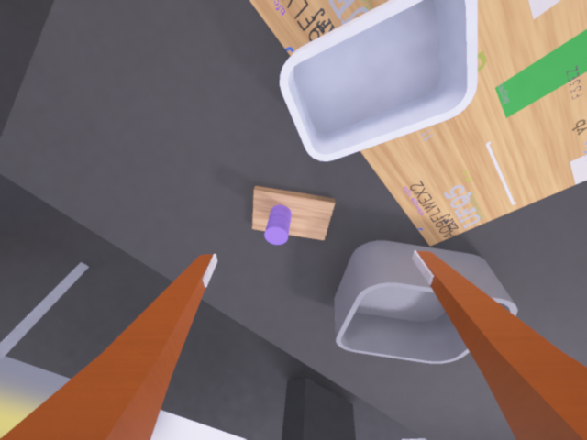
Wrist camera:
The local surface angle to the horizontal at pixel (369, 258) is 90°.
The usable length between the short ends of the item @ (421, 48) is 12.0 centimeters.
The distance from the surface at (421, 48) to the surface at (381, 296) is 35.9 centimeters.
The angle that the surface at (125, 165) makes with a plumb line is 90°.
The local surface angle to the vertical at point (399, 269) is 0°.
